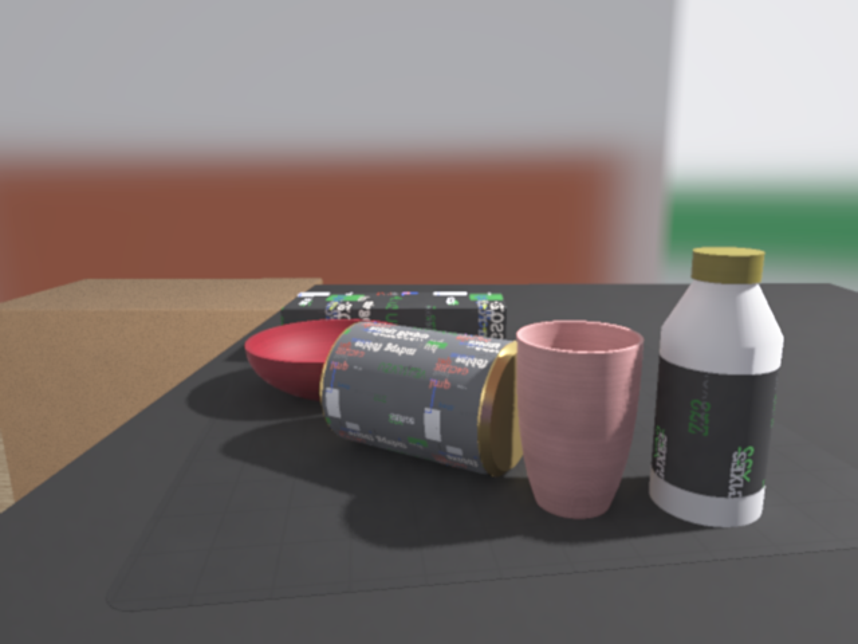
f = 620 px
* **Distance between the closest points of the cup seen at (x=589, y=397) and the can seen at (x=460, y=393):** 8 millimetres
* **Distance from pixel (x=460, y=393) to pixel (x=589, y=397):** 68 millimetres
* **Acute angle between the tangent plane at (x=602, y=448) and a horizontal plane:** 84°
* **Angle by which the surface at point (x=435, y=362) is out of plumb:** 50°
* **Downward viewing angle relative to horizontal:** 14°
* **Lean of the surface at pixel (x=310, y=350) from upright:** 42°
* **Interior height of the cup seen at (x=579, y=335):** 81 millimetres
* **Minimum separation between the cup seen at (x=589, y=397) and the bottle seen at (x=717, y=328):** 11 millimetres
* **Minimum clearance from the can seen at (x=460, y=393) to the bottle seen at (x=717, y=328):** 69 millimetres
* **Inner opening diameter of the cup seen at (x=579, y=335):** 56 millimetres
